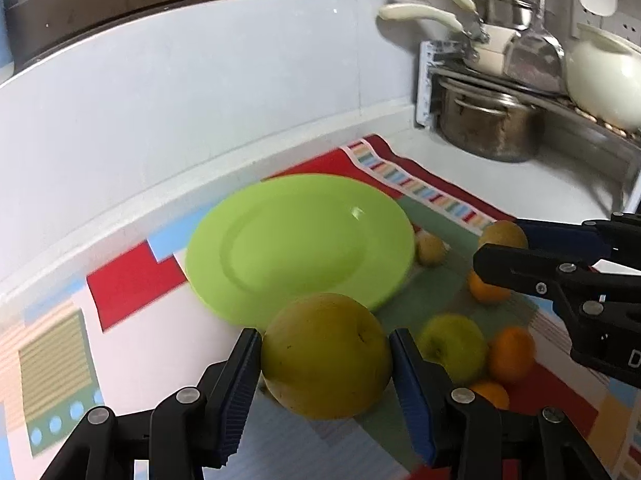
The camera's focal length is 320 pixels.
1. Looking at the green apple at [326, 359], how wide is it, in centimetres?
I'd estimate 4.5 centimetres.
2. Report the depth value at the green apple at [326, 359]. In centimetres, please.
Its depth is about 9.6 centimetres.
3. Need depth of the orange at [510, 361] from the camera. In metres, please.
Somewhere near 0.177 metres.
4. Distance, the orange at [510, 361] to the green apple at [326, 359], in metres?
About 0.152 metres, straight-line.
